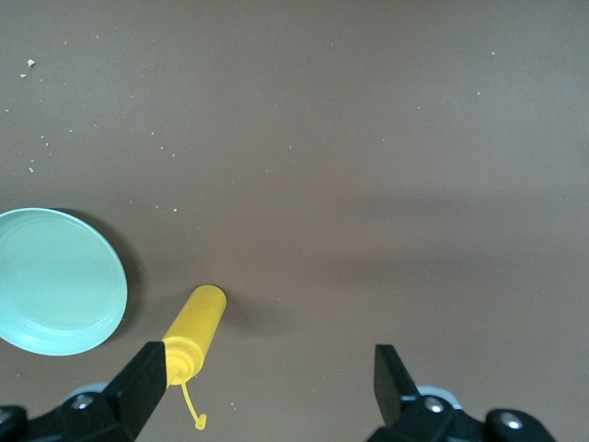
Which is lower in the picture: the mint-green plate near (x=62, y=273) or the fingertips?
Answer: the fingertips
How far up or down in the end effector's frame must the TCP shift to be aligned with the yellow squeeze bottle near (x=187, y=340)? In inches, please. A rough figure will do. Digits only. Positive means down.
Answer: 3
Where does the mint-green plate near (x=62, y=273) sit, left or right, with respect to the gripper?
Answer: left
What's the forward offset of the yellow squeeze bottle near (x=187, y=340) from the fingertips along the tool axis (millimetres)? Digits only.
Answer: 178
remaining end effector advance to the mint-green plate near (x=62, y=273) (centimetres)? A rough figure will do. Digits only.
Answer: 30
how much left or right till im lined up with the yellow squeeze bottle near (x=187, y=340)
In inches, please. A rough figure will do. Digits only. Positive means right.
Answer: -4
